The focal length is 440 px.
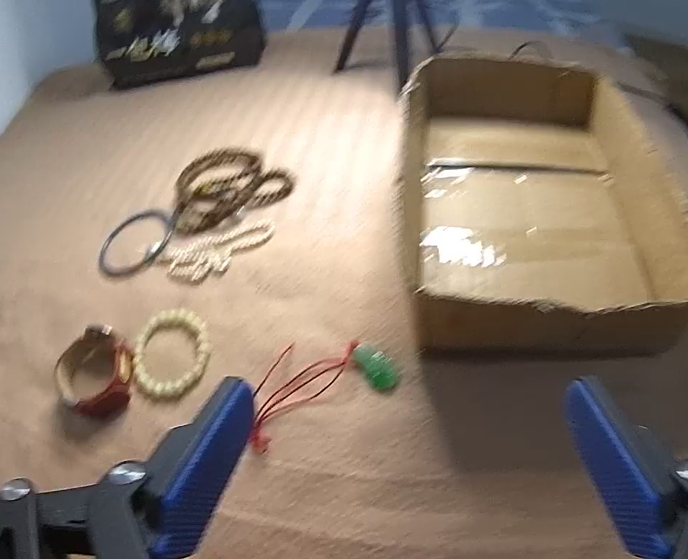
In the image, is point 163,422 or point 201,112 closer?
point 163,422

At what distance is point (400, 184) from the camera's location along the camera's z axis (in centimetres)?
24.9

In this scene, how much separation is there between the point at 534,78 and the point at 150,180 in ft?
1.20

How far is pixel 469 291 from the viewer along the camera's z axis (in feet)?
0.86

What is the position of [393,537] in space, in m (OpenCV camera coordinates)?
(0.020, 0.125, 0.188)

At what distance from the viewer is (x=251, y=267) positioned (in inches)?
11.95

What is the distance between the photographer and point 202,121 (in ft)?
1.45

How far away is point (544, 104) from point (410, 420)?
0.30 m

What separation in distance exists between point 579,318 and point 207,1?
0.54 meters

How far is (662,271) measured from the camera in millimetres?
225

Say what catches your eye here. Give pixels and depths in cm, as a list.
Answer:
- green pendant (377,365): 24.6 cm
- cardboard box (565,318): 18.4 cm

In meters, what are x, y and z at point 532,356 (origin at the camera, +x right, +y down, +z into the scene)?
(0.107, 0.045, 0.236)

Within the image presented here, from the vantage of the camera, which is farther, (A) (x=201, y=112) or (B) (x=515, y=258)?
(A) (x=201, y=112)

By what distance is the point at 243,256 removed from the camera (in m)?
0.31

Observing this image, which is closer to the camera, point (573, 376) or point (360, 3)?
point (573, 376)

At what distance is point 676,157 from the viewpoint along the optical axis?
0.33m

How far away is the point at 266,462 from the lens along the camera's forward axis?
0.22m

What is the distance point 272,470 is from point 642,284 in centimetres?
25.2
